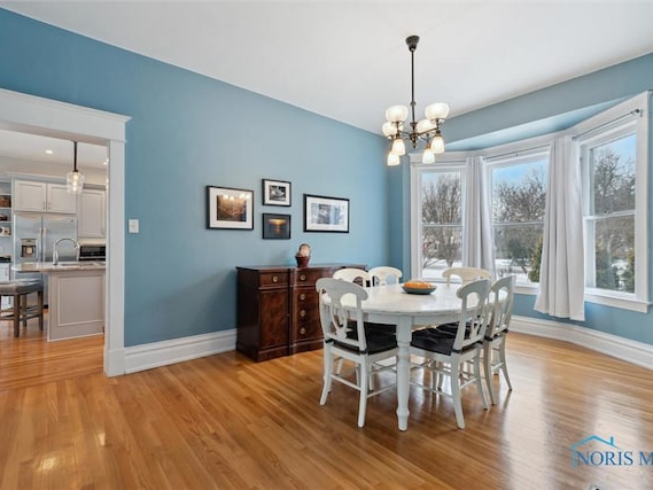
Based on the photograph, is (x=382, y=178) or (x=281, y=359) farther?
(x=382, y=178)

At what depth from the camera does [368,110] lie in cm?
426

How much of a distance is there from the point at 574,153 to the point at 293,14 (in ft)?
11.2

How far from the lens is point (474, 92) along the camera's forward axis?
3778mm

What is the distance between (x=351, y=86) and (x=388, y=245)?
2.49m

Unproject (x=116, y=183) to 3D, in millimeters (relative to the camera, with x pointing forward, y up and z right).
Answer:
(2851, 540, -1833)

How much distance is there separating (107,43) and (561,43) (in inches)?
155

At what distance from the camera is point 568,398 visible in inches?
95.4

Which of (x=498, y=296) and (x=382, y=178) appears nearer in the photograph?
(x=498, y=296)

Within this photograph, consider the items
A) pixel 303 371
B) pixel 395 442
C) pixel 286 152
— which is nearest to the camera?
pixel 395 442

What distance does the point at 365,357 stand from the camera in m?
2.10

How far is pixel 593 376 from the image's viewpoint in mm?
2818

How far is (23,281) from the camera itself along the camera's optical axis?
4.39m

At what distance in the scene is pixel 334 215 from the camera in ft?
14.8

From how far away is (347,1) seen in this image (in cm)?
235

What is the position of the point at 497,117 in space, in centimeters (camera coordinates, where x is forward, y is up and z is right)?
(406, 158, 211)

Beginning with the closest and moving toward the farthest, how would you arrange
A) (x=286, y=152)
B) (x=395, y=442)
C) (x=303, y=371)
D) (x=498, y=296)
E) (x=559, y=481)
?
(x=559, y=481) → (x=395, y=442) → (x=498, y=296) → (x=303, y=371) → (x=286, y=152)

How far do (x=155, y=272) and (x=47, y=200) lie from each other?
4594mm

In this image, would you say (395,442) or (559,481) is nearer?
(559,481)

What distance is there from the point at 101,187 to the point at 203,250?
181 inches

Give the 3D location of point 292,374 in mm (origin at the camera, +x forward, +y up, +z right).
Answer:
(2911, -1153, -308)

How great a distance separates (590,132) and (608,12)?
1.48 metres

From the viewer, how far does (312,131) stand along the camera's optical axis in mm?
4258
